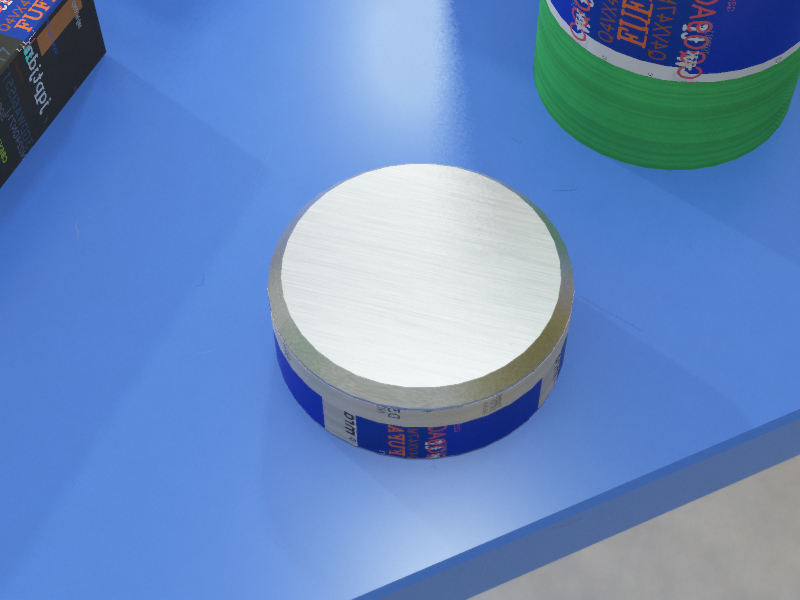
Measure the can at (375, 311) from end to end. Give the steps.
Actual size ≈ 8.2 cm
Edges: (270, 311), (570, 311)
Size in the image = 570 - 270 = 300 px
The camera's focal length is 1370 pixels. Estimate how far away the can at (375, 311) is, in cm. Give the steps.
Depth = focal length · actual size / size in the image = 1370 · 8.2 / 300 = 37.4 cm
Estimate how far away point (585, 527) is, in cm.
38.5
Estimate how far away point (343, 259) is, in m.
0.38
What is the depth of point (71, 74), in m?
0.46
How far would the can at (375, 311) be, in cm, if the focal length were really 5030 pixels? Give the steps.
Depth = focal length · actual size / size in the image = 5030 · 8.2 / 300 = 137.5 cm
